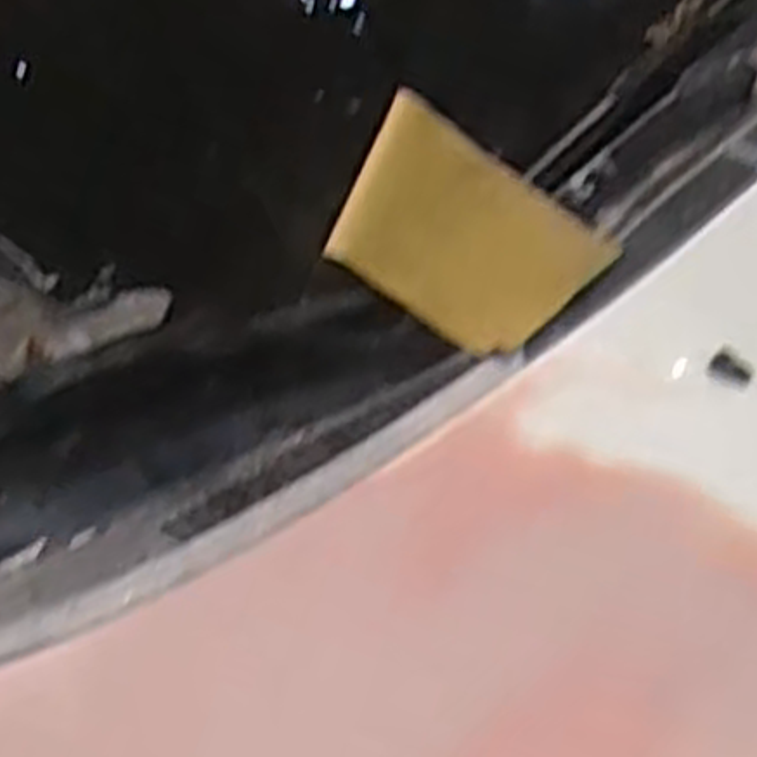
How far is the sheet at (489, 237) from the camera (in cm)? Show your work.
Opposite edges: (388, 107), (608, 268)
True size ≈ 16.7 cm
Size in the image = √((608 − 388)² + (268 − 107)²) = 273 px
Focal length ≈ 1350 px
Depth = focal length × true size / size in the image = 1350 × 16.7 / 273 = 82.6 cm
